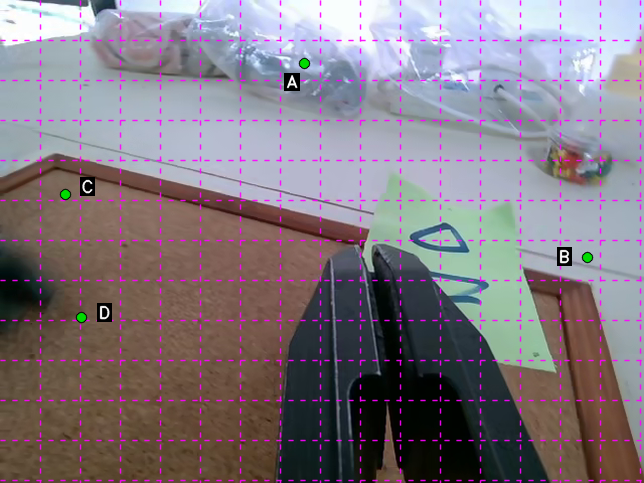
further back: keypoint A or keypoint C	keypoint A
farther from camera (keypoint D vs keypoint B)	keypoint B
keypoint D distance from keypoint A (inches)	14.6
